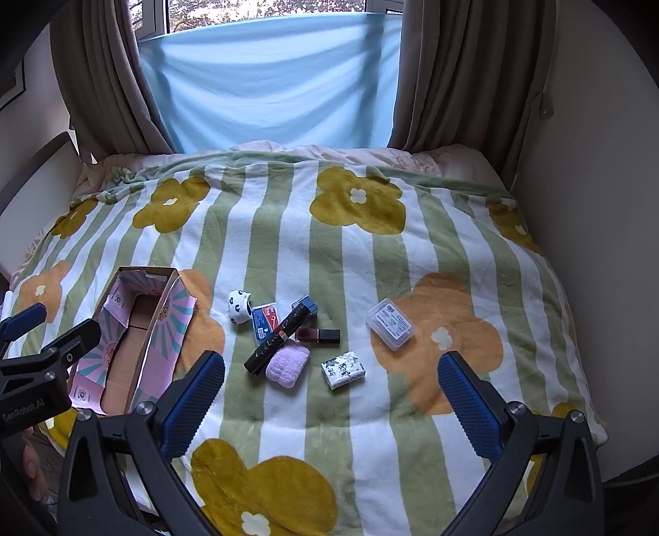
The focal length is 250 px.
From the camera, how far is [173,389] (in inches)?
3.04

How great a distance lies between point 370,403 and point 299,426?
0.397ft

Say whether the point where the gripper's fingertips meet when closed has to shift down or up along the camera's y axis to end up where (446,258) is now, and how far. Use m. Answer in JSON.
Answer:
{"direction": "up", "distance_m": 0.083}

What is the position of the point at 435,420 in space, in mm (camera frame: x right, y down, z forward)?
(171, 226, 333)

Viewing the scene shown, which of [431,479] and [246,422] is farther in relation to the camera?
[246,422]

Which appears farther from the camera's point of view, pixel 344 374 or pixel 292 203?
pixel 292 203

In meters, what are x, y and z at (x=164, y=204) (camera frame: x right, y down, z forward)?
(-0.492, -0.225, 0.602)

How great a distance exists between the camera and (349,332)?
1.485 feet

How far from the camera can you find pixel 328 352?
0.430m

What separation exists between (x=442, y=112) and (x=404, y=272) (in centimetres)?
65.6

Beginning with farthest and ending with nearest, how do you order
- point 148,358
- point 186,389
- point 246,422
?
point 246,422, point 148,358, point 186,389

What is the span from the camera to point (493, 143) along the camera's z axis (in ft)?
2.445

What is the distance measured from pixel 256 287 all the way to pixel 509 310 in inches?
21.42

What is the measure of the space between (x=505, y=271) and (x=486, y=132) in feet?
2.214

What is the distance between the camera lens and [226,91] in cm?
74.9

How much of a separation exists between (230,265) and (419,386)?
1.474 ft

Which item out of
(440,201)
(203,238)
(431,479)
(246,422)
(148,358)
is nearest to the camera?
(431,479)

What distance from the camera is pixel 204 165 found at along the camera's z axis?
0.658m

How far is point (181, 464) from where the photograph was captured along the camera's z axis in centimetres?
26.4

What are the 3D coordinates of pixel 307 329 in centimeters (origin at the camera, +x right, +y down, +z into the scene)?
(-3.9, 8.7, 43.9)

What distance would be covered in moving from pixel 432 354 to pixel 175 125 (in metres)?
1.289

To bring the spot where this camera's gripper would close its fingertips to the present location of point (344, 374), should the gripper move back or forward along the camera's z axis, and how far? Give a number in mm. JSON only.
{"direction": "forward", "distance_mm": 250}

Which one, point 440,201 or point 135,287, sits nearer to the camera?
point 135,287

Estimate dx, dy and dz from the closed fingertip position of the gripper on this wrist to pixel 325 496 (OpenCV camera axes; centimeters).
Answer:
(-0.7, 25.6, 11.7)

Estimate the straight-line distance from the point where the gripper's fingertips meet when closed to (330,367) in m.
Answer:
0.281

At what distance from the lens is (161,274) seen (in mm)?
407

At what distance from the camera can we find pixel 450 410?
0.346 meters
